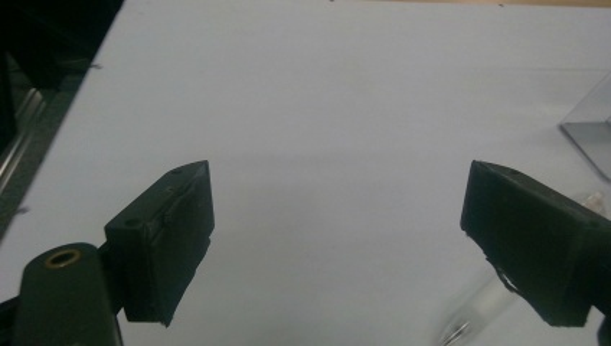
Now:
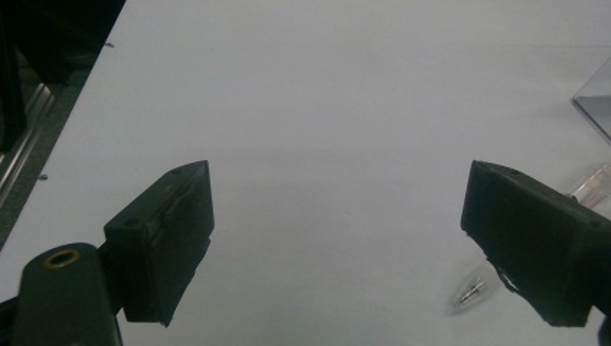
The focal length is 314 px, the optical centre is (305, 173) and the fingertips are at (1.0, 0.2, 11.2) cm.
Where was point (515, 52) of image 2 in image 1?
[504, 75]
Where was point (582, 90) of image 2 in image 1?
[570, 115]
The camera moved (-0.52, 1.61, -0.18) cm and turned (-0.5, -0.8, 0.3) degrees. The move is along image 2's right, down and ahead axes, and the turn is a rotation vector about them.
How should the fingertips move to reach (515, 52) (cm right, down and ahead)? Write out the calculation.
Same point in image 1: (504, 75)
Lens distortion: small
Without the rotation = (504, 75) rotated by (0.5, 0.8, -0.3) degrees = (510, 70)
Parallax in y = 70 - 52 = 18 px
Pixels from centre = 70 - 173 = -103 px
Depth = (focal length · move down - pixels from centre · move ahead) / parallax = (314 · 1.61 - (-103) · (-0.18)) / 18 = (505.54 - 18.54) / 18 = 487 / 18 = 27.1 cm
Right of the camera ≈ 18.3 cm
Down from the camera ≈ -10.5 cm
Offset = (right, down, depth) - fingertips = (18.3, -10.5, 27.1) - (1.0, 0.2, 11.2) = (17.3, -10.7, 15.9) cm
Between the fingers? no
